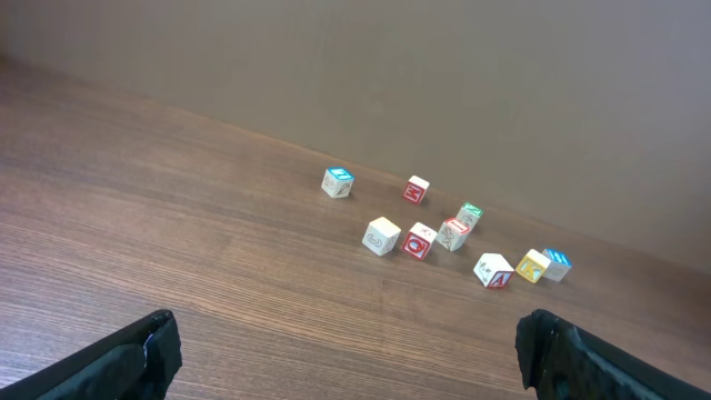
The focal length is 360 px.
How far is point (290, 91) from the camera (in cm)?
57.9
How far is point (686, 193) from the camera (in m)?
0.644
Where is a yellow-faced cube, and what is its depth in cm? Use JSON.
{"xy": [531, 267], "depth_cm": 47.8}
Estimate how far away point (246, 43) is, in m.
0.547
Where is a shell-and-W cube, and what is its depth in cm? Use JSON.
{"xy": [337, 183], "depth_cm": 49.7}
